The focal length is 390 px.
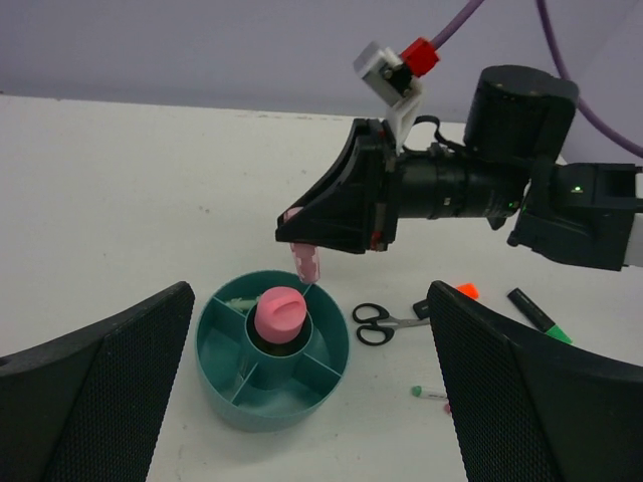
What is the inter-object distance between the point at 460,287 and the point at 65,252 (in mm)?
526

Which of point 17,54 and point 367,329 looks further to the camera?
point 17,54

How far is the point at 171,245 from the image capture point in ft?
1.684

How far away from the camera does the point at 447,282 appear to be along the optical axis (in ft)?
1.933

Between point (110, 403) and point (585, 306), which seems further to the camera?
point (585, 306)

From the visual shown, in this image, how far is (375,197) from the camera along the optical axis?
0.305m

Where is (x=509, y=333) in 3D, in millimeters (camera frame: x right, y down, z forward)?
(44, 22, 95)

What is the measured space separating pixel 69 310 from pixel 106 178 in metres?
0.208

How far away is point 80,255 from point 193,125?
0.968 feet

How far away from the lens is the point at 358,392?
45.7cm

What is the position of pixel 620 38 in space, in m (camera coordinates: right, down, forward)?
(0.611, -0.429, 0.809)

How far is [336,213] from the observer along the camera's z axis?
12.99 inches

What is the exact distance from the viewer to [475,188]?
1.021 ft

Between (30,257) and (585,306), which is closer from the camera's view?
(30,257)

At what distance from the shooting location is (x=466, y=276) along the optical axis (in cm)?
60.6

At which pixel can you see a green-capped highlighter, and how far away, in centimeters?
(537, 312), 57.6 centimeters

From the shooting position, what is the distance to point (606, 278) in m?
0.682

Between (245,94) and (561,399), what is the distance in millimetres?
753
